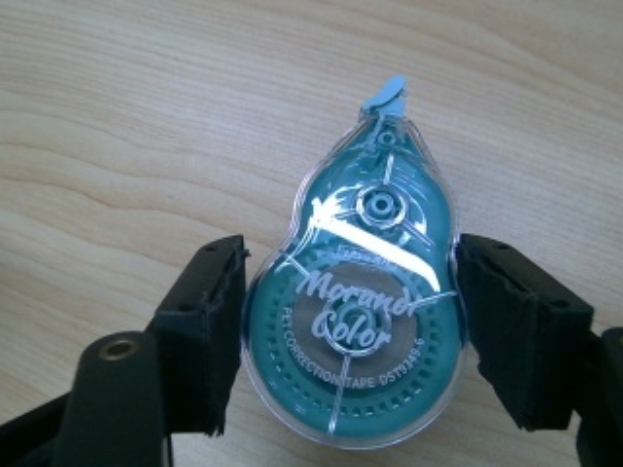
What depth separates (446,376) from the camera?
81mm

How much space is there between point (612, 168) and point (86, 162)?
204 millimetres

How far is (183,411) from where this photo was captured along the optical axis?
7.1 centimetres

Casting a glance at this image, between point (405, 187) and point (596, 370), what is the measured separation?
4.5 centimetres

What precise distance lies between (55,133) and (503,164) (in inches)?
7.17

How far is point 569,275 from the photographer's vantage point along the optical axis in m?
0.145

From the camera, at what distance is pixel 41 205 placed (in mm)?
169

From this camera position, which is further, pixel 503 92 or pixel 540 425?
pixel 503 92

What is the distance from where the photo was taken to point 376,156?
0.287 feet

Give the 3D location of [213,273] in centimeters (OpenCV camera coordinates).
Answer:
(-1.9, 0.8, 8.2)

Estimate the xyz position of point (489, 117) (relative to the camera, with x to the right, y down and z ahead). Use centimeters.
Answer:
(6.9, -4.5, 16.4)

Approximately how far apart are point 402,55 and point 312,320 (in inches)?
5.37

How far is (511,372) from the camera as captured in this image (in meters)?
0.076

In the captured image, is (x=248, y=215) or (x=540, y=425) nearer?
(x=540, y=425)

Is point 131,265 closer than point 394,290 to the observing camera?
No

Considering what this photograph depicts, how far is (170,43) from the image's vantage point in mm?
186

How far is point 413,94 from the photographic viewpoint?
0.554 feet
